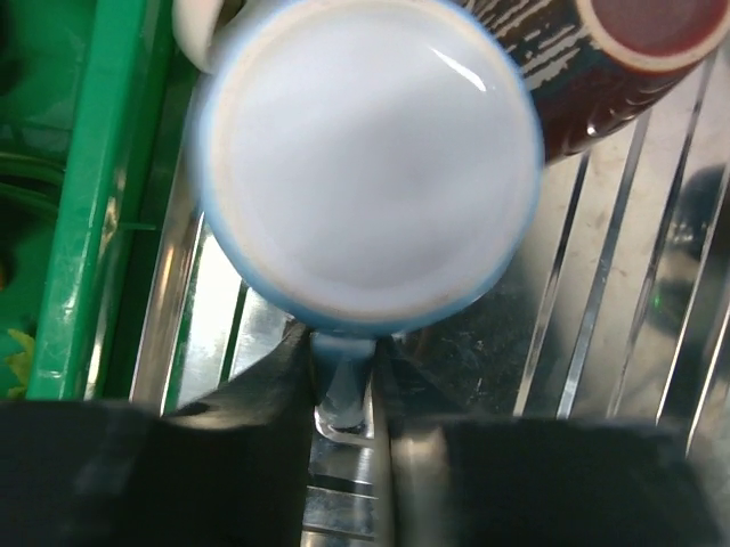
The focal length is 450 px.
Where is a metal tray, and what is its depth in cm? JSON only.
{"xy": [601, 321], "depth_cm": 19.9}
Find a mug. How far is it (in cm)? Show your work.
Pixel: (363, 137)
Edges: (207, 219), (539, 188)
Size in pixels = sqrt((539 - 207)**2 + (219 - 188)**2) = 333 px
Actual size ~ 7.4 cm
Depth = focal length * actual size / size in pixels = 450 * 7.4 / 333 = 10.0 cm
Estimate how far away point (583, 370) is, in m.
0.20
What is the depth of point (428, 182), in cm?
9.7
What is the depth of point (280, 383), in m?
0.09
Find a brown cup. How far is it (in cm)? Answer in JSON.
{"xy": [597, 59], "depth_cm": 10.2}
